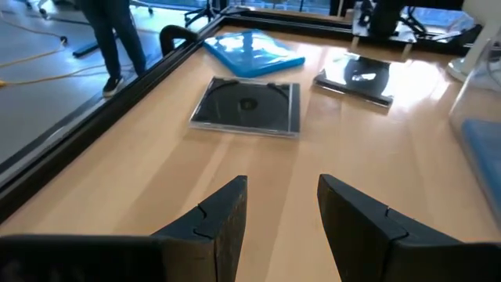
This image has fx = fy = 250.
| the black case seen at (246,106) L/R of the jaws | left |
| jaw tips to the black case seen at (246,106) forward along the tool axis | 27.0 cm |
